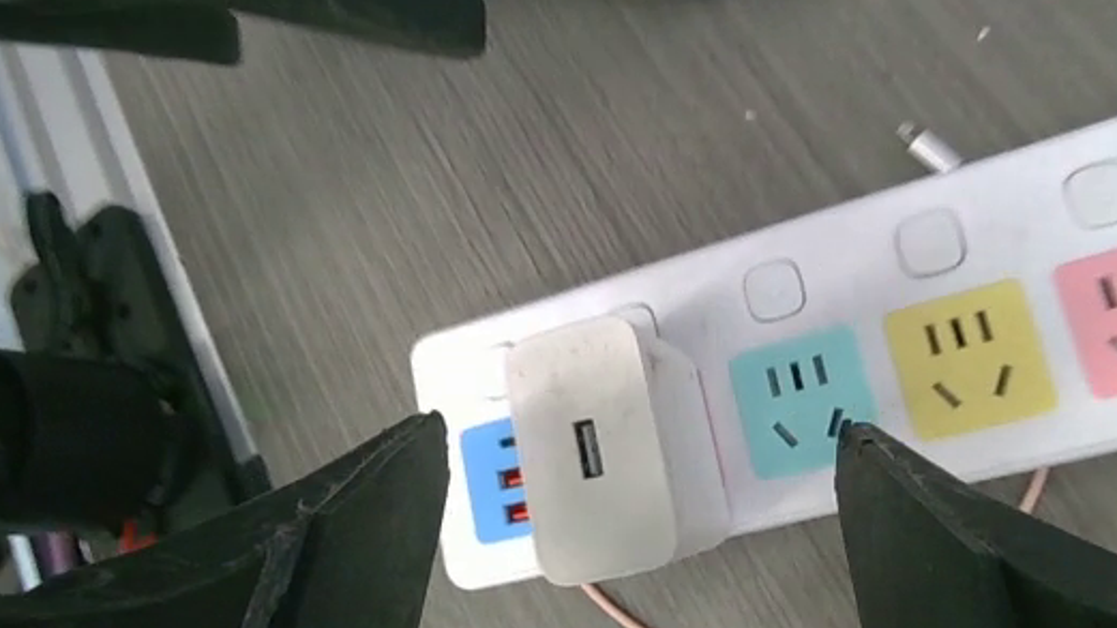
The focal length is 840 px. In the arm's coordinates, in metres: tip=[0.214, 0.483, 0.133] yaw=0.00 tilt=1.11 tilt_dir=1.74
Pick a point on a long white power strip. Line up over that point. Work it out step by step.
Long white power strip: pixel (967, 335)
Spot straight below the gripper: (683, 455)
Gap right in the image ~ 0.061 m
Gap up in the image ~ 0.031 m
Image right, in the arm's axes = (cos(yaw), sin(yaw)) = (cos(0.00), sin(0.00)) = (1.000, 0.000)
Image up, in the arm's axes = (-sin(yaw), cos(yaw)) = (0.000, 1.000)
Move = gap right * image right + gap up * image up = 0.061 * (1.000, 0.000) + 0.031 * (0.000, 1.000) = (0.061, 0.031) m
Goal = tip + move = (0.214, 0.483) + (0.061, 0.031) = (0.275, 0.514) m
Length of the move = sqrt(0.061**2 + 0.031**2) = 0.068 m
Lined up before moving (within 0.02 m)? 0.068 >= 0.02, so no
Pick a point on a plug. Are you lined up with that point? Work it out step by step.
Plug: pixel (605, 451)
Spot straight below the gripper: (683, 455)
Gap right in the image ~ -0.014 m
Gap up in the image ~ 0.001 m
Image right, in the arm's axes = (cos(yaw), sin(yaw)) = (cos(0.00), sin(0.00)) = (1.000, 0.000)
Image up, in the arm's axes = (-sin(yaw), cos(yaw)) = (0.000, 1.000)
Move = gap right * image right + gap up * image up = -0.014 * (1.000, 0.000) + 0.001 * (0.000, 1.000) = (-0.014, 0.001) m
Goal = tip + move = (0.214, 0.483) + (-0.014, 0.001) = (0.200, 0.484) m
Length of the move = sqrt((-0.014)**2 + 0.001**2) = 0.014 m
Lined up (within 0.02 m)? 0.014 < 0.02, so yes
